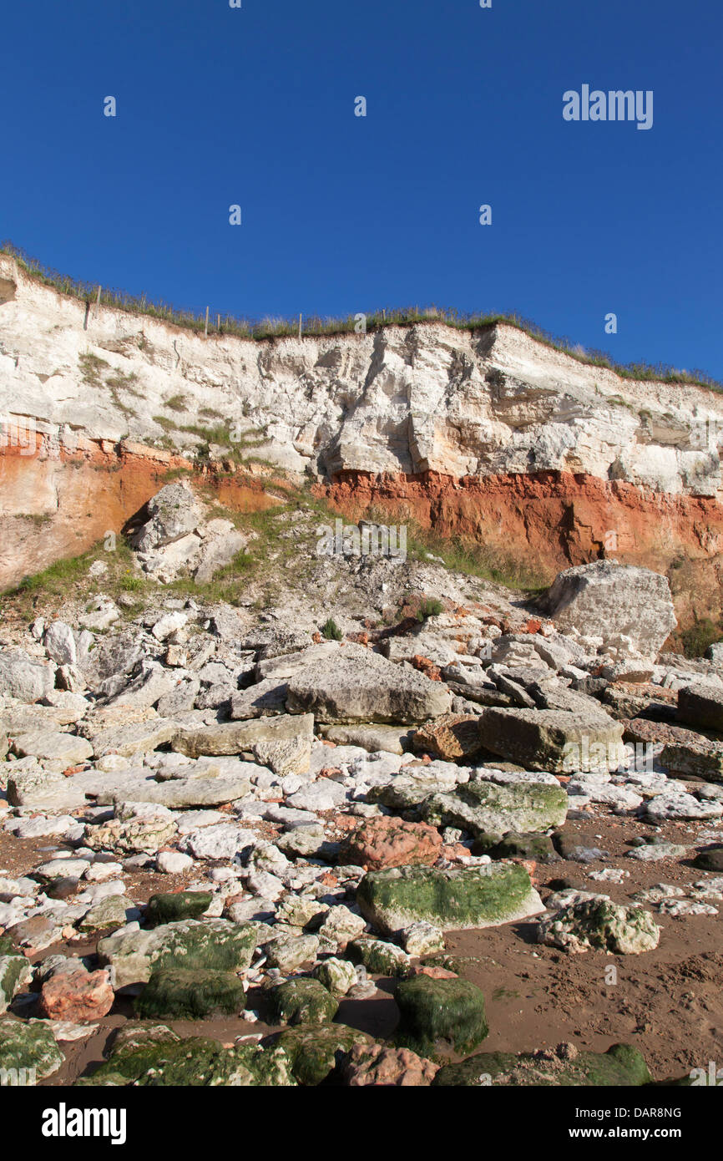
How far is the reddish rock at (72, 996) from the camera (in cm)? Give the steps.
Edge pixels: (40, 996), (114, 996)
Real size ≈ 35.4 cm
Size in pixels = 114 - 40 = 74 px
Focal length ≈ 640 px
Distance = focal length × real size / size in pixels = 640 × 35.4 / 74 = 306.2 cm
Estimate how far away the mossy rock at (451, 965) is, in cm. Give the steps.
Edge pixels: (424, 957), (490, 963)
Real size ≈ 35.0 cm
Size in pixels = √((490 - 424)² + (963 - 957)²) = 66 px
Distance = focal length × real size / size in pixels = 640 × 35.0 / 66 = 339.4 cm
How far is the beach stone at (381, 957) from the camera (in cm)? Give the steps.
Edge pixels: (345, 948), (411, 964)
Real size ≈ 35.9 cm
Size in pixels = √((411 - 345)² + (964 - 948)²) = 68 px
Distance = focal length × real size / size in pixels = 640 × 35.9 / 68 = 337.9 cm
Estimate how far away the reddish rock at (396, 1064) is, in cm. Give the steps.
Edge pixels: (341, 1066), (439, 1066)
Real size ≈ 37.7 cm
Size in pixels = 439 - 341 = 98 px
Distance = focal length × real size / size in pixels = 640 × 37.7 / 98 = 246.2 cm
